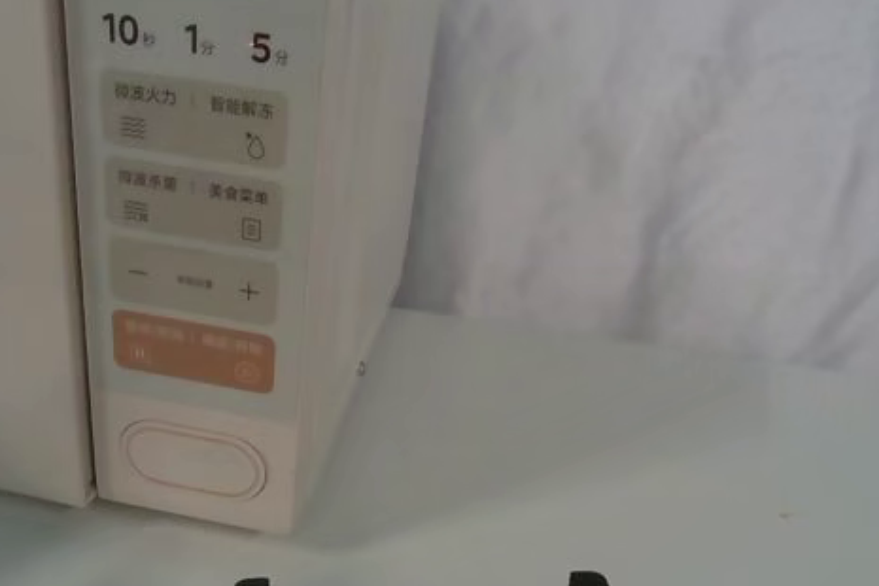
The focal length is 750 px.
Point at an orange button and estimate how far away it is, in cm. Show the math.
Location: (191, 352)
Opposite edges: (114, 337), (274, 365)
Size in pixels = √((274 - 114)² + (365 - 337)²) = 162 px
Actual size ≈ 5.8 cm
Depth = focal length × actual size / size in pixels = 750 × 5.8 / 162 = 26.9 cm
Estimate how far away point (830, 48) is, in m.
0.507
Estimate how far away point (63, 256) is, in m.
0.251
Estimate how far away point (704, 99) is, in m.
0.530
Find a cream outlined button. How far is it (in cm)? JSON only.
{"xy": [188, 458], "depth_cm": 27.9}
